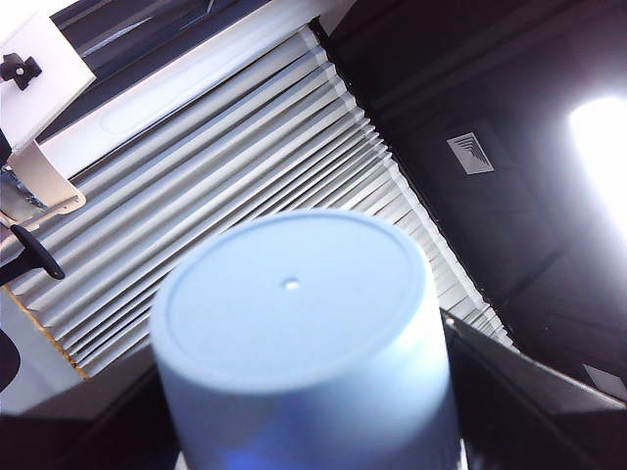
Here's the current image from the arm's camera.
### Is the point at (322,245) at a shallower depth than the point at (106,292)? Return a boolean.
true

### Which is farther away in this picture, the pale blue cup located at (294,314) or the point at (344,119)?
point at (344,119)

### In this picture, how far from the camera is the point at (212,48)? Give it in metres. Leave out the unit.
2.051

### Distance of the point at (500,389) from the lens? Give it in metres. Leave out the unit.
0.092

